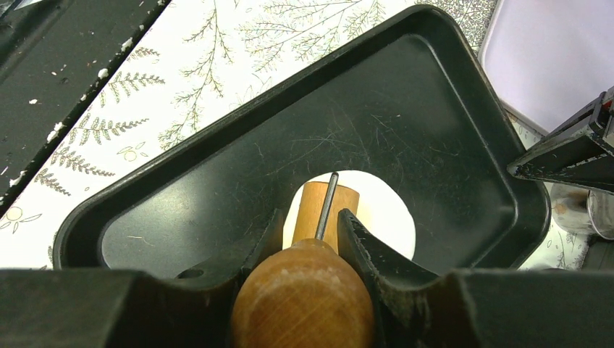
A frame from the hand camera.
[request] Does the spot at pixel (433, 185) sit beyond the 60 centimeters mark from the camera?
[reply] No
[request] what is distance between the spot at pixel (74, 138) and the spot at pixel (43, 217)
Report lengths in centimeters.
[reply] Somewhere around 5.3 centimeters.
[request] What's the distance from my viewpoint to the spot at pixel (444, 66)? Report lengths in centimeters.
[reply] 28.6 centimeters, roughly.
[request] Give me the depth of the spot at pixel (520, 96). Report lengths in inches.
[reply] I'd estimate 12.3 inches.
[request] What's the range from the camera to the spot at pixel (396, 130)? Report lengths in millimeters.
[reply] Around 272 millimeters.
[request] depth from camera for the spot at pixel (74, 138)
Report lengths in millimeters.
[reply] Around 202 millimeters.
